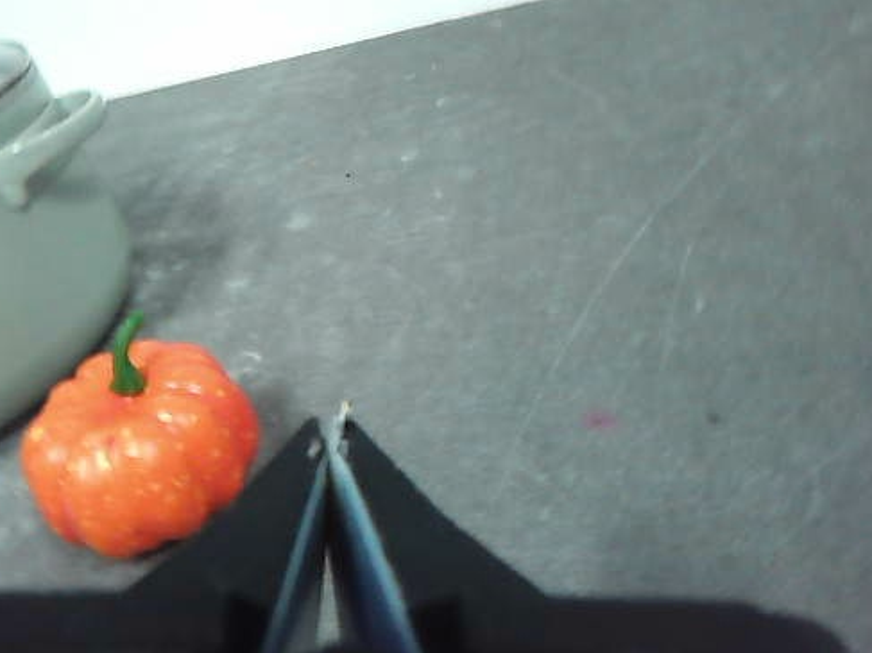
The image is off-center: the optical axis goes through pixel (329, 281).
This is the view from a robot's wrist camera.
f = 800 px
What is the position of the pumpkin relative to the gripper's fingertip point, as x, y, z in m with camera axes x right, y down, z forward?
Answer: (-0.064, 0.033, 0.140)
